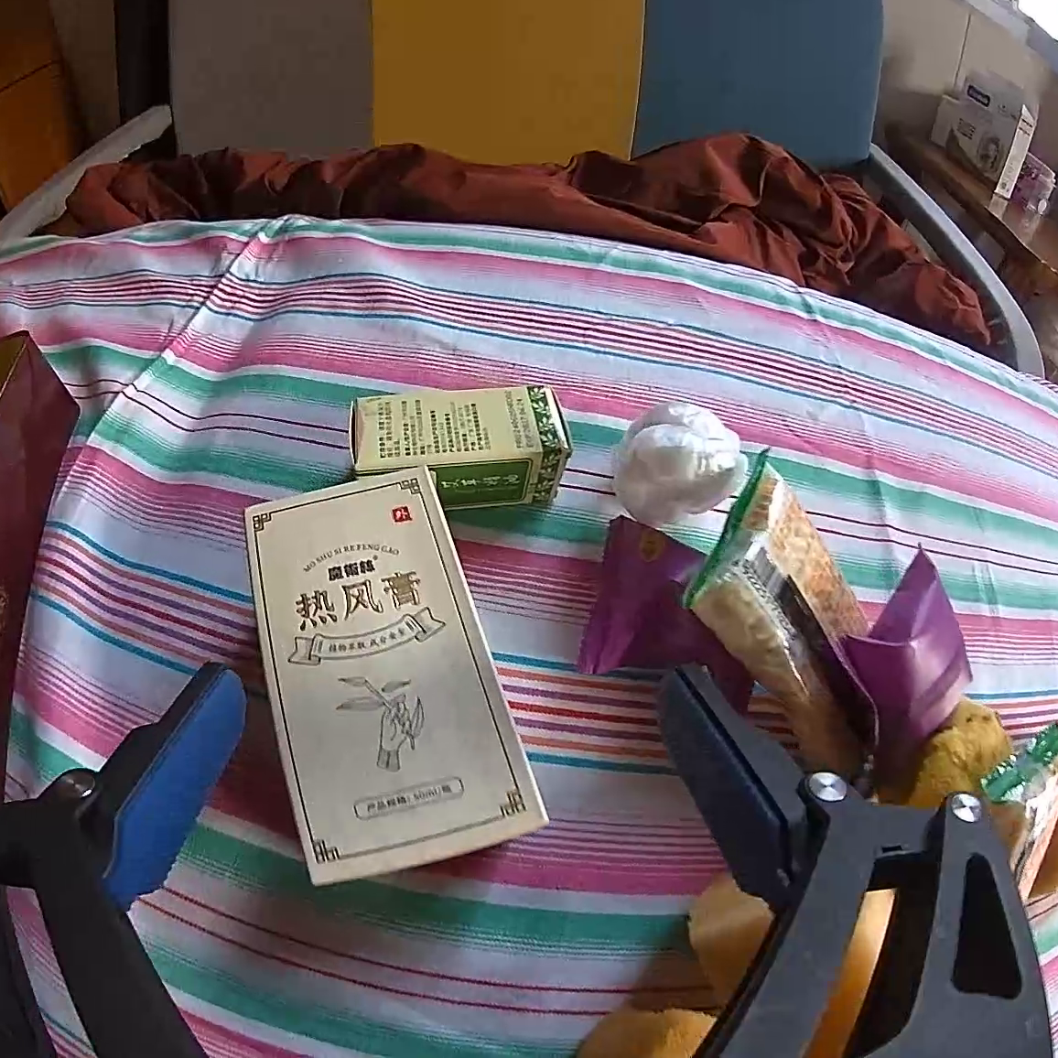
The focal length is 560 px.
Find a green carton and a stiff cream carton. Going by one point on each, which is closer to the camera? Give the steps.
Green carton: at (462, 446), depth ≈ 18.0 cm
Stiff cream carton: at (384, 674), depth ≈ 11.9 cm
Compare the depths: 11.9 < 18.0
Answer: stiff cream carton
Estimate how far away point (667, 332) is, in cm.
25.7
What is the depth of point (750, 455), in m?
0.216
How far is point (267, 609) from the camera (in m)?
0.128
